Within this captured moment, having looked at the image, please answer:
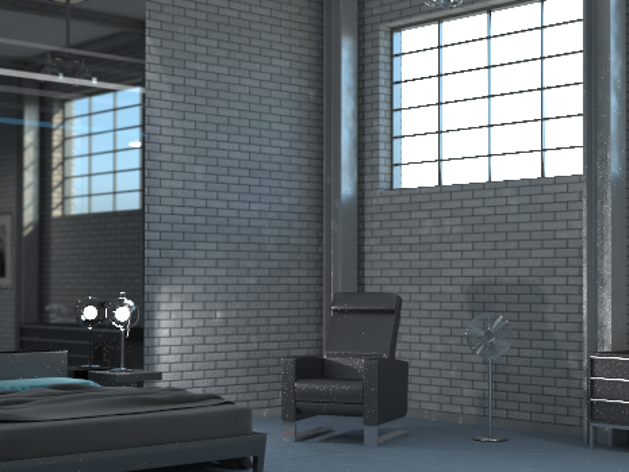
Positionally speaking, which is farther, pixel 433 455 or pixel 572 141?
pixel 572 141

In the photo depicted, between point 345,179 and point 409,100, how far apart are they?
915 mm

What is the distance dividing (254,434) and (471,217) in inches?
141

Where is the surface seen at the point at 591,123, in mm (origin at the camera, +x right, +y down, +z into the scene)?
(2050, -829, 8910)

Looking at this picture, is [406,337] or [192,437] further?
[406,337]

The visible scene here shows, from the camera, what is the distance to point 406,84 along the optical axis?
1088cm

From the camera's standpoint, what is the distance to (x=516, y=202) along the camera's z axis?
9.68 meters

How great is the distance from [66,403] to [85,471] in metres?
0.67

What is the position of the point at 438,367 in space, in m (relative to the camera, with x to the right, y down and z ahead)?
(1.06, 1.12, 10.24)

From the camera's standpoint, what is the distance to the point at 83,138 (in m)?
9.14

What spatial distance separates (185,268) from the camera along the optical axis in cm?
995

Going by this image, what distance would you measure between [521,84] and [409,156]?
1353 mm

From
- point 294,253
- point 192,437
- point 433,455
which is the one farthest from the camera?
point 294,253

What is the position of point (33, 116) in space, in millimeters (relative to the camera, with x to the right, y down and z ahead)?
(-2078, -878, 8858)

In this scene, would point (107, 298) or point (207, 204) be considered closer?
point (107, 298)

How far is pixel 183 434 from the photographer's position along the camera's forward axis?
685 cm

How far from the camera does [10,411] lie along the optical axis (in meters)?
6.49

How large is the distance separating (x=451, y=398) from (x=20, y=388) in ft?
12.4

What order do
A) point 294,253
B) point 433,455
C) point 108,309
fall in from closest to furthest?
point 433,455
point 108,309
point 294,253

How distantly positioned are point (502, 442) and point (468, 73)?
10.8 ft

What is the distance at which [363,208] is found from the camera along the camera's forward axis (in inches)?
432

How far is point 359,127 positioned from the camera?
1103 centimetres

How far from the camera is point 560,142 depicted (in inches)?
379
